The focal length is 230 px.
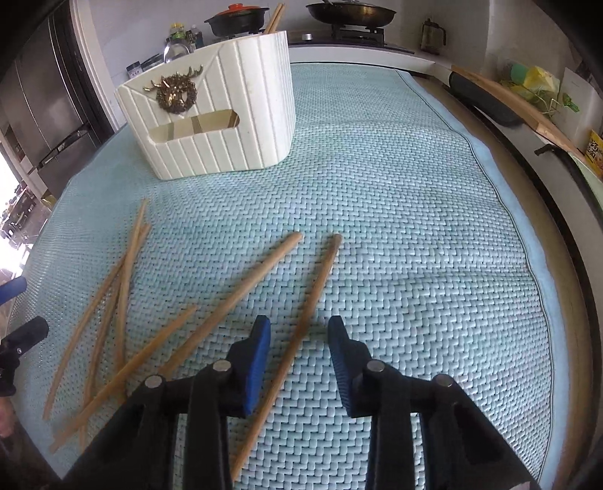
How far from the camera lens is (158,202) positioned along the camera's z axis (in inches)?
8.01

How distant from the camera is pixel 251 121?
16.3cm

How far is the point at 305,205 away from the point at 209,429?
160mm

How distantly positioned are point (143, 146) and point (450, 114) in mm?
463

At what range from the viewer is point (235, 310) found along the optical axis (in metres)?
0.14

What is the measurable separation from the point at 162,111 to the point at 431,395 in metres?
0.26

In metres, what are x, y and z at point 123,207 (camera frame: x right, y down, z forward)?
(-0.207, -0.064, 0.211)

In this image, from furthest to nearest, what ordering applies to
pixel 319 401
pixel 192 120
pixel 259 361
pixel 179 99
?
pixel 192 120 → pixel 179 99 → pixel 319 401 → pixel 259 361

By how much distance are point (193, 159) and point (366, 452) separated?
26.8 cm

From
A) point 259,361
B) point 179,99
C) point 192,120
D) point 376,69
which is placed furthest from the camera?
point 376,69

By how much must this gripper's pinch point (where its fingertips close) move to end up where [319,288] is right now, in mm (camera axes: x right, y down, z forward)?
(12, -20, 10)

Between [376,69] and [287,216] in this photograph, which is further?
[376,69]

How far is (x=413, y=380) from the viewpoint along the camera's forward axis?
2.73 inches

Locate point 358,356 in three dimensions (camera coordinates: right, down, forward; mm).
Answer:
(24, 38, 84)

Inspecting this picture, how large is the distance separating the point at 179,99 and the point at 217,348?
190mm

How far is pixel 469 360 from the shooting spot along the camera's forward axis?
0.10 m

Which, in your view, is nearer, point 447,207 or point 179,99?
point 179,99

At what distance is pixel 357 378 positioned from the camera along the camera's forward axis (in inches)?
2.79

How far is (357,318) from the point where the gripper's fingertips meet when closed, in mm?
34

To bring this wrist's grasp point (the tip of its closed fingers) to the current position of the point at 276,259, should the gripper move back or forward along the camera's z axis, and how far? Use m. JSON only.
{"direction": "forward", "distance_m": 0.022}

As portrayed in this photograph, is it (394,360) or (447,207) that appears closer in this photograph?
(394,360)

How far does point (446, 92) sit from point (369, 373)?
0.62 meters

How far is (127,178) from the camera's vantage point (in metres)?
0.25

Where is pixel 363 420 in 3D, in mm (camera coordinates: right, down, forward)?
(35, 85, 99)

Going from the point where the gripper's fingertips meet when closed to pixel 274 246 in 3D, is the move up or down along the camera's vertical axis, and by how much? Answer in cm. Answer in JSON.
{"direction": "up", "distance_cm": 4.6}

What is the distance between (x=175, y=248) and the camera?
0.551ft

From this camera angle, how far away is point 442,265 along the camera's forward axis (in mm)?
142
